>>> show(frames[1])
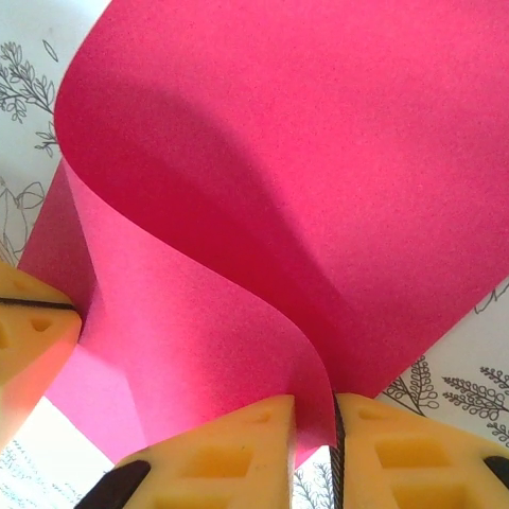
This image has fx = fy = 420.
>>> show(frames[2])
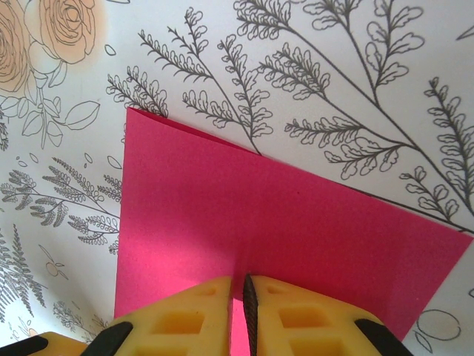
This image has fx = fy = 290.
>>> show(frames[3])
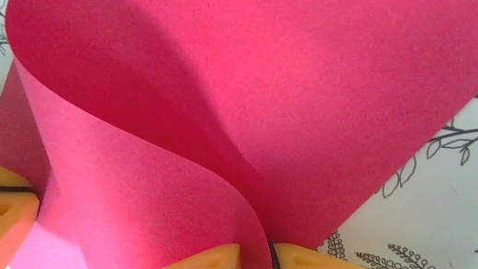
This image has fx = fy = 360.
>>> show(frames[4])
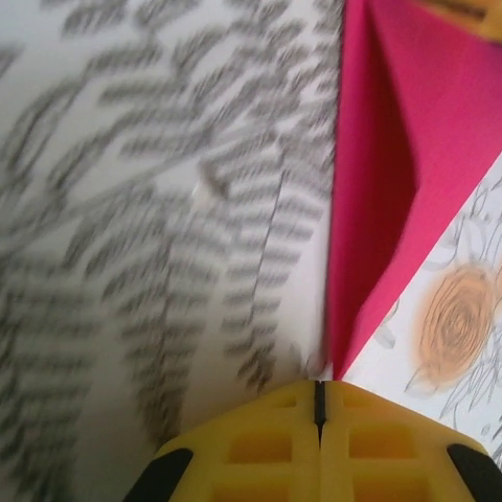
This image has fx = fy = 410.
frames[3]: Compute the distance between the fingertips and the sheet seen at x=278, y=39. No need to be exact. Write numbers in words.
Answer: fifty-six millimetres
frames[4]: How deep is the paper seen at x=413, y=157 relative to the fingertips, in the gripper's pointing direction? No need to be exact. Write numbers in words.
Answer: thirty-one millimetres
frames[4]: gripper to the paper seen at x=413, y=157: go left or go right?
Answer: right
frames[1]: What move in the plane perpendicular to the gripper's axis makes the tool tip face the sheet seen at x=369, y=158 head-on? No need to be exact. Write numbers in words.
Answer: right: ten millimetres, up: fifty-five millimetres
